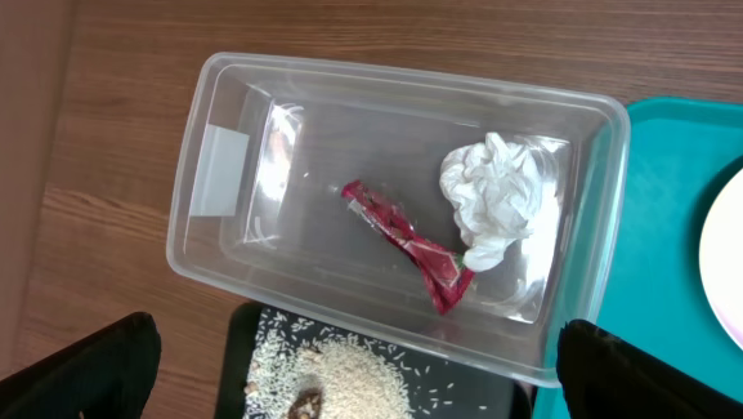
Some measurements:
1. How far must the end effector move forward until its tips are level with the red wrapper @ <446, 276>? Round it.
Depth-wise, along the approach, the red wrapper @ <446, 276> lies in front of the fingers by 21 cm.
2. For the next grasp on the red wrapper @ <446, 276>, shift left or shift right?
The lateral correction needed for the red wrapper @ <446, 276> is to the right.
